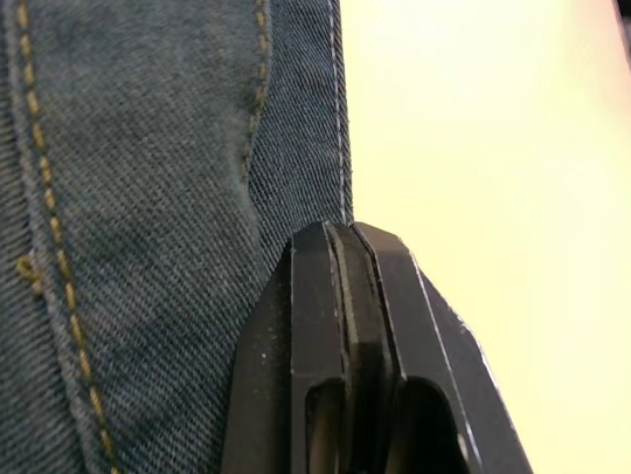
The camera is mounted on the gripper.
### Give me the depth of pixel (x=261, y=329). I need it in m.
0.06 m

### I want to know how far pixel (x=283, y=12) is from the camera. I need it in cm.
11 cm

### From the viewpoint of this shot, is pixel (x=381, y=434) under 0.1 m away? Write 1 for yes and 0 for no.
1

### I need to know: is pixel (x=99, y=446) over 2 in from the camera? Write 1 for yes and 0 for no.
1

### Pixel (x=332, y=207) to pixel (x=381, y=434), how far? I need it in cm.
5 cm

